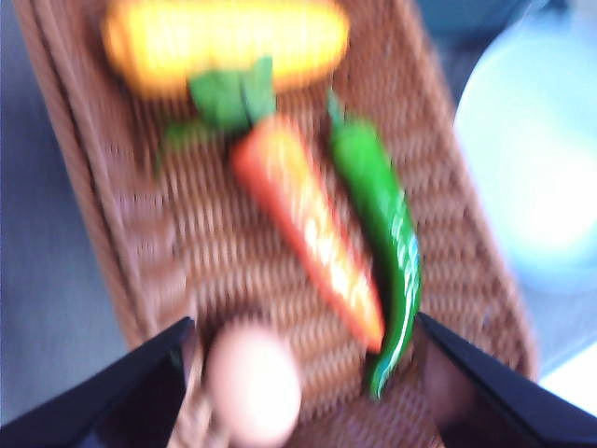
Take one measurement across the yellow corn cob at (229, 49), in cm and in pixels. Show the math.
True span ~ 13.2 cm
Opposite edges: (105, 49), (345, 49)
Span in the image = 345 - 105 = 240 px
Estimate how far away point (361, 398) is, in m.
0.255
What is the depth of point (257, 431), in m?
0.193
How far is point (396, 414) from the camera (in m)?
0.240
